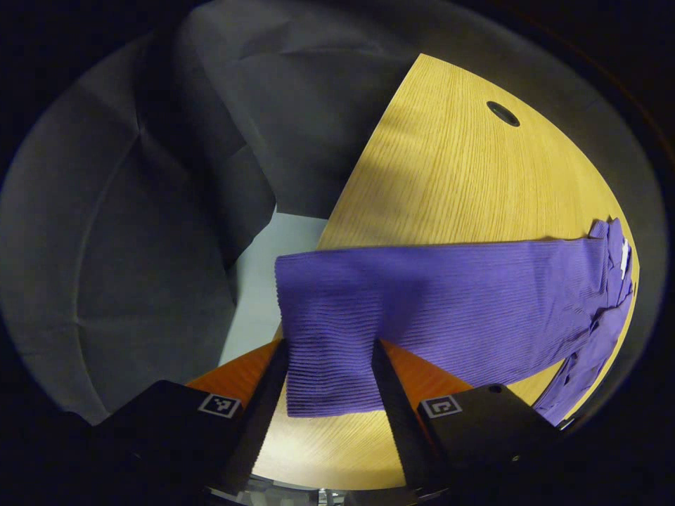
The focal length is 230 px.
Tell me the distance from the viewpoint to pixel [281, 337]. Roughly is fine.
approx. 123 mm
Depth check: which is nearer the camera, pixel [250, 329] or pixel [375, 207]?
pixel [375, 207]
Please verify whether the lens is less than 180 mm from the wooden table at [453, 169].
yes
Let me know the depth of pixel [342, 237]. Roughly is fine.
approx. 130 mm
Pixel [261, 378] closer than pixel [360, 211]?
yes
